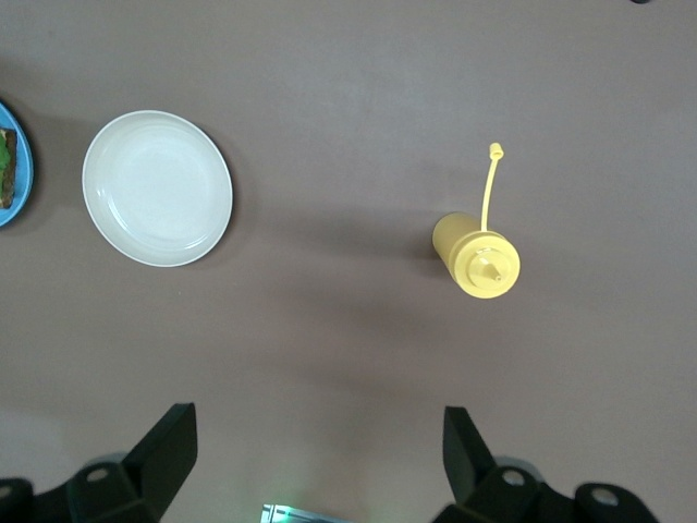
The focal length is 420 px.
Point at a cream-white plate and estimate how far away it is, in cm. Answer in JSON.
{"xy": [156, 174], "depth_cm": 55.0}
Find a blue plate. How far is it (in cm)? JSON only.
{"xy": [25, 163], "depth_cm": 54.9}
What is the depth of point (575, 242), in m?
0.544
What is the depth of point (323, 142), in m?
0.533
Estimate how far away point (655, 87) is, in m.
0.494
